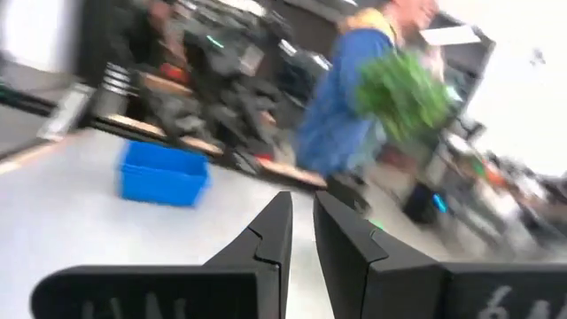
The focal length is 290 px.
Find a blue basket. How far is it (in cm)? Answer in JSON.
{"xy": [164, 173], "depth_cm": 49.1}
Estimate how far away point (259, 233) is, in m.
0.072
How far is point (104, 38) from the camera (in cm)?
65.9
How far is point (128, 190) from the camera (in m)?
0.494
